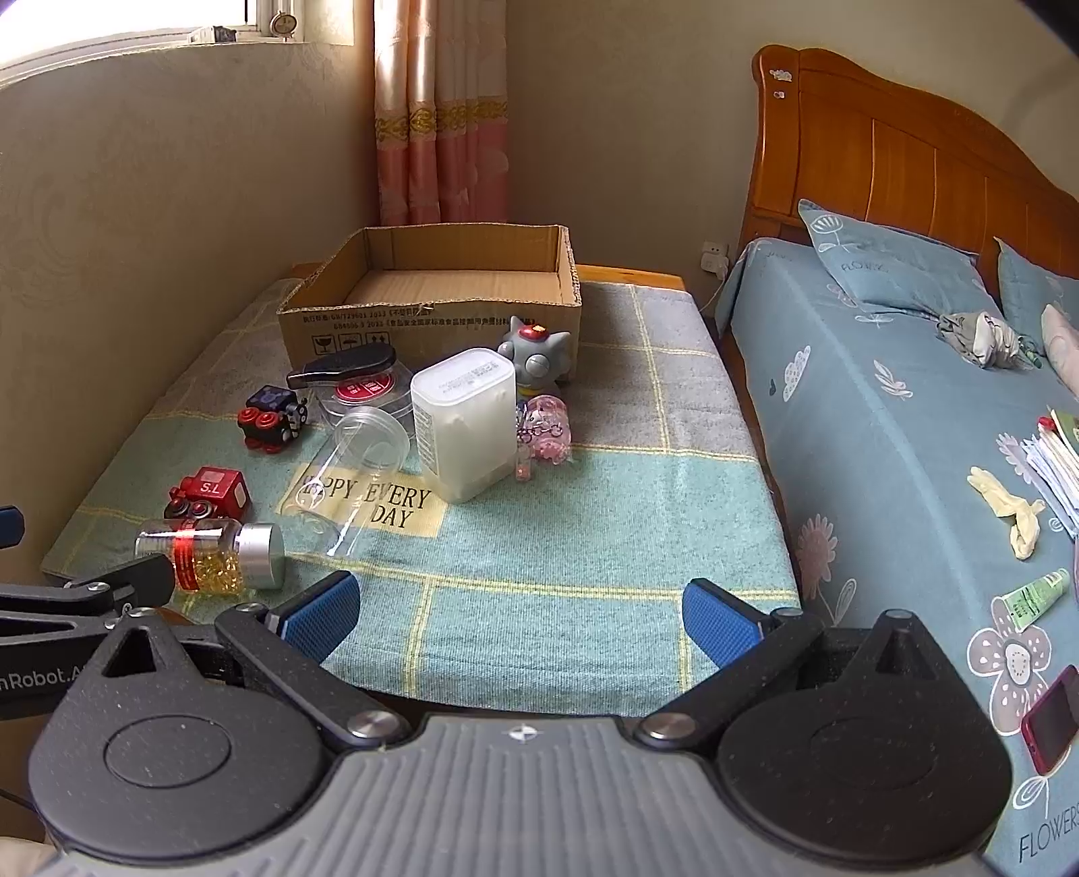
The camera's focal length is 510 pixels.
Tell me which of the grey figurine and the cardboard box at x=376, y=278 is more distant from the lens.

The cardboard box is the farther one.

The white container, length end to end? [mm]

93 mm.

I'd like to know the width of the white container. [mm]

That'd be about 64 mm.

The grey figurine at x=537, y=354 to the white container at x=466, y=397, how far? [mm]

Roughly 95 mm in a straight line.

